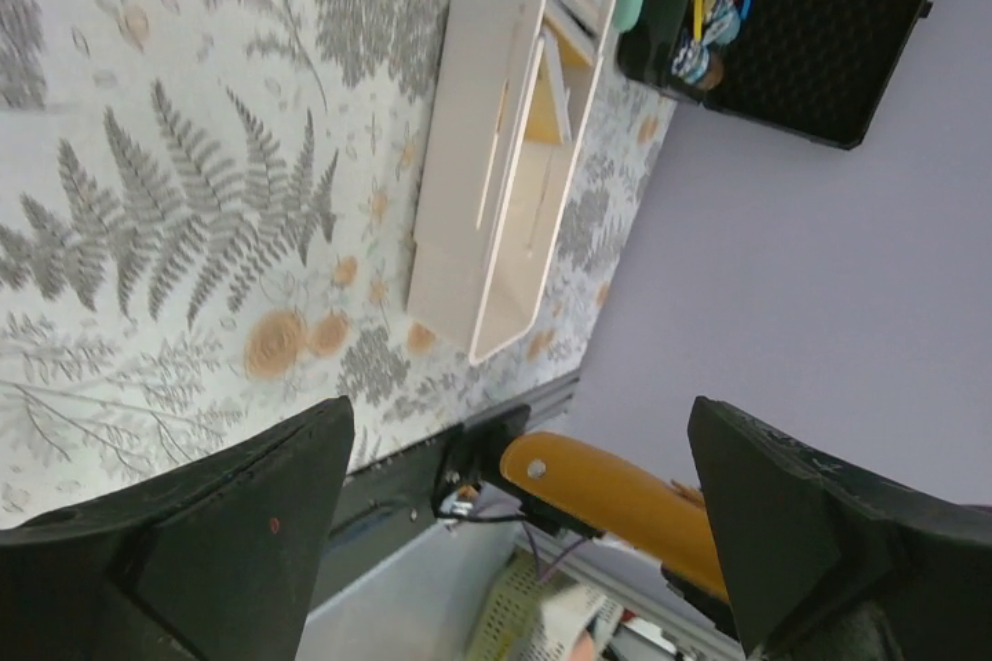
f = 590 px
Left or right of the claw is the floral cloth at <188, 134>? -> left
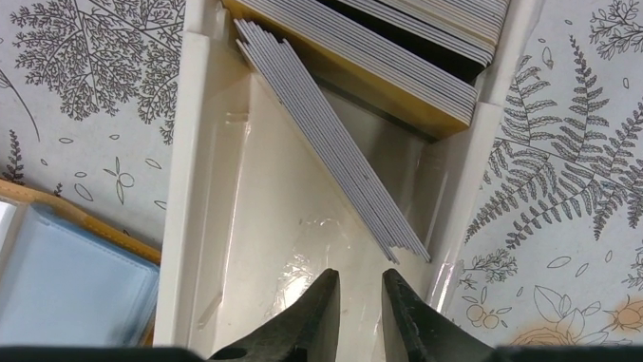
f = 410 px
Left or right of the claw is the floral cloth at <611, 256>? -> right
